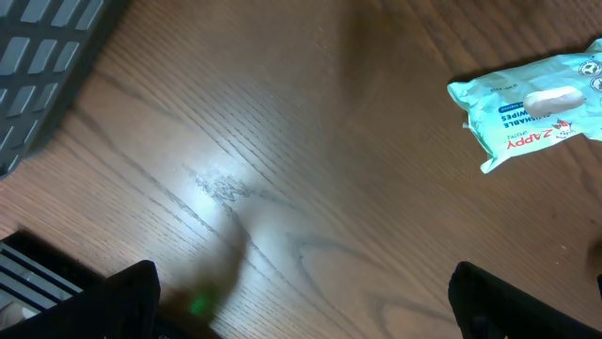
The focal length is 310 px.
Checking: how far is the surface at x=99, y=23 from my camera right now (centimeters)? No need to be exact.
About 23 cm.
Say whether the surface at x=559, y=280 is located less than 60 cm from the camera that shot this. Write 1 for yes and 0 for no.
1
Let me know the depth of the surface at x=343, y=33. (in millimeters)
About 259 mm.
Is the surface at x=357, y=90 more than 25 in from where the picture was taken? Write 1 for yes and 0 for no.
0
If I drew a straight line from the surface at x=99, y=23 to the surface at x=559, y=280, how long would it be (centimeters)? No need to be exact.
About 49 cm.
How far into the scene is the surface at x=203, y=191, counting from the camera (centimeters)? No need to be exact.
About 30 cm.
